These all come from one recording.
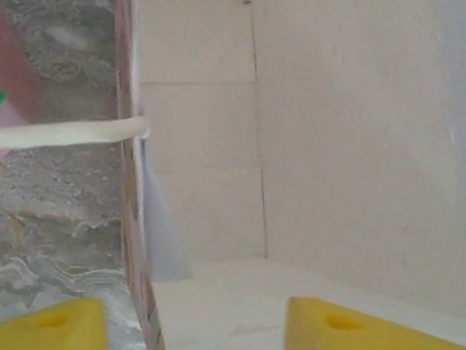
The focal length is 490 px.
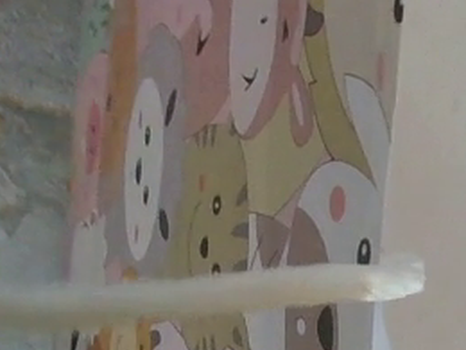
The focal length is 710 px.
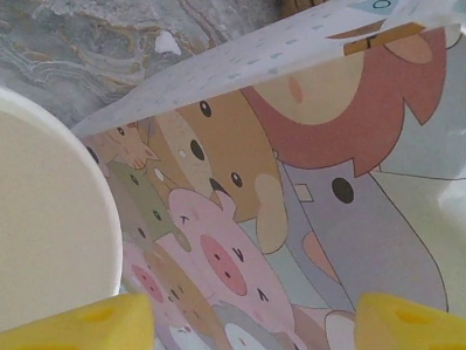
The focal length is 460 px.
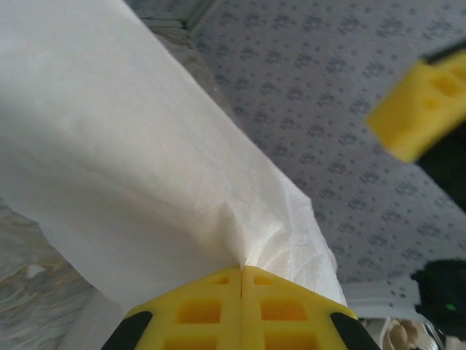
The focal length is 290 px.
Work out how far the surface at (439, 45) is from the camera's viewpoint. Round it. 22 inches
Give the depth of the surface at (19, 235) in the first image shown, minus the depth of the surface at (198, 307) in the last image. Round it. 11 inches
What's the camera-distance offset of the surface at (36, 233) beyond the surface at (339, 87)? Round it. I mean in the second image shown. 10 inches
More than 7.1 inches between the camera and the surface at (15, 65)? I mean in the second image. yes
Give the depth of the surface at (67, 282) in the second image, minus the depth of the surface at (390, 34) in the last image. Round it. -10 inches
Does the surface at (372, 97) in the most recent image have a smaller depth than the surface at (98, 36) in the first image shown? no
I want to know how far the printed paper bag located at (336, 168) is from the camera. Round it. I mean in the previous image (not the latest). 5 inches
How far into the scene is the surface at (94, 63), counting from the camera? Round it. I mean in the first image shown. 14 inches
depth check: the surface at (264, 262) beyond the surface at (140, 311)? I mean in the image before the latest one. yes
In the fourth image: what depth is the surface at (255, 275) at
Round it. 3 inches
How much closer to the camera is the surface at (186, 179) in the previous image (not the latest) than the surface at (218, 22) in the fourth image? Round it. 26 inches
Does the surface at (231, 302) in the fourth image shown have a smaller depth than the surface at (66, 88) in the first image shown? yes
